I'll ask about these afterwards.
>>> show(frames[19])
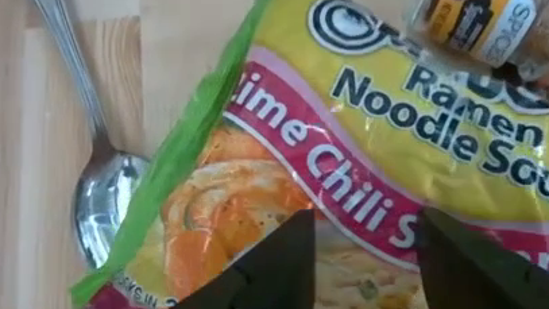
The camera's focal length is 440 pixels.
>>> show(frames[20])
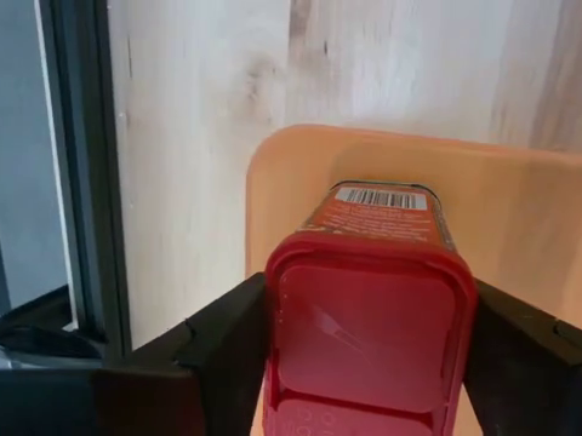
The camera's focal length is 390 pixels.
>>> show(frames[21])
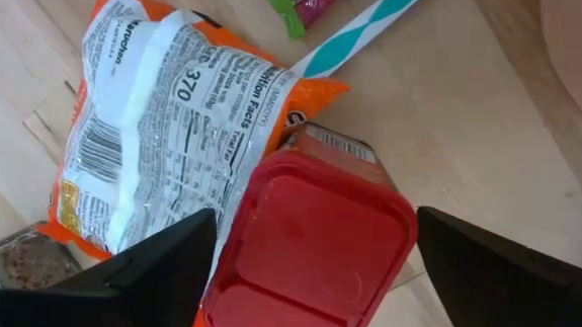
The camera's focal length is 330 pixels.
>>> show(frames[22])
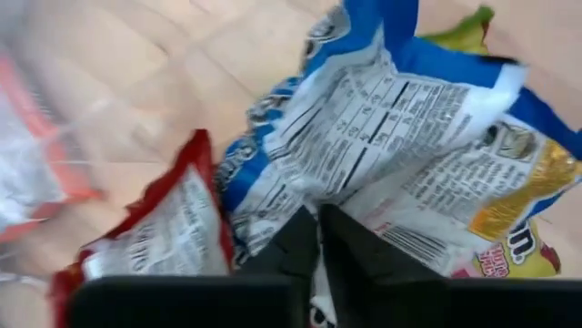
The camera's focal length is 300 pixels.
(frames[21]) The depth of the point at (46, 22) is 6.4 in.
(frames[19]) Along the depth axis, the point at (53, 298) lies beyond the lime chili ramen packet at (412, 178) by 2.0 in.
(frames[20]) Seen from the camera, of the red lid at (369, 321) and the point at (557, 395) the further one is the red lid at (369, 321).
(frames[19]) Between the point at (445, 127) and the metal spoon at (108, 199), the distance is 4.3 in.
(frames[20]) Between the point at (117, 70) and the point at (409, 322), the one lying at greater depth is the point at (117, 70).
